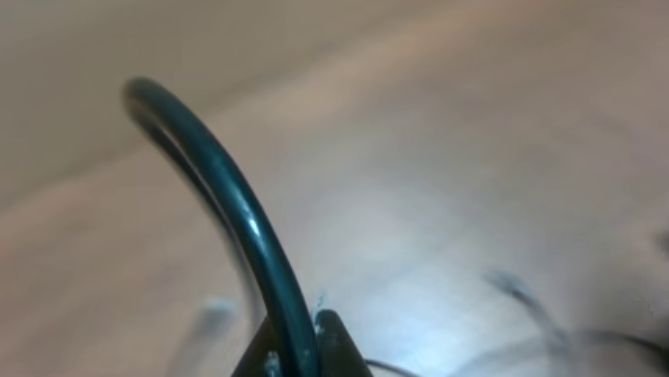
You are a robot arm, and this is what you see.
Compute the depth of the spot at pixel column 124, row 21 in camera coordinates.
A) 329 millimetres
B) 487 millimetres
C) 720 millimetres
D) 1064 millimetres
B
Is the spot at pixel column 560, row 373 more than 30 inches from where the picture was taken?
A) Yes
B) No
B
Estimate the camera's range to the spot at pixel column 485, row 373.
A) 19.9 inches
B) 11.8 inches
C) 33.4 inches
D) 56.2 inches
A
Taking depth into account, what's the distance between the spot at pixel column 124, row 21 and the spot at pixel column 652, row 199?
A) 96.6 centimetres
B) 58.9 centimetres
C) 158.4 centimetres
B
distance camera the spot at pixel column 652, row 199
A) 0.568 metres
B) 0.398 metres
A
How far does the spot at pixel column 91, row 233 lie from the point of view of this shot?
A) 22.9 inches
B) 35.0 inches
A
